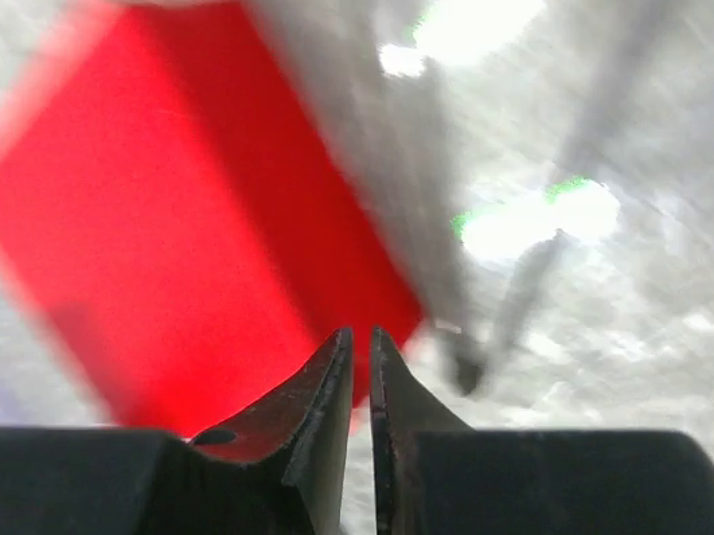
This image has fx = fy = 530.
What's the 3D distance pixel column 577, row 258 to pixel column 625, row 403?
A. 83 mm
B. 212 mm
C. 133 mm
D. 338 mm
A.
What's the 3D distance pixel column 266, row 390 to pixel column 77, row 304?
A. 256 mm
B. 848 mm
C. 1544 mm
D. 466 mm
A.
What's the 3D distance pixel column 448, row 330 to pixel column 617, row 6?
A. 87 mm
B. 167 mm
B.
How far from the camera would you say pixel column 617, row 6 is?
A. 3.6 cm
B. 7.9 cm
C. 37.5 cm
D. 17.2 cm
D.
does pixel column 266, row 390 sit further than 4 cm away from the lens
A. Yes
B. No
A.
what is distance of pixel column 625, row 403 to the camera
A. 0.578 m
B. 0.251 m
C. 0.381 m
B.
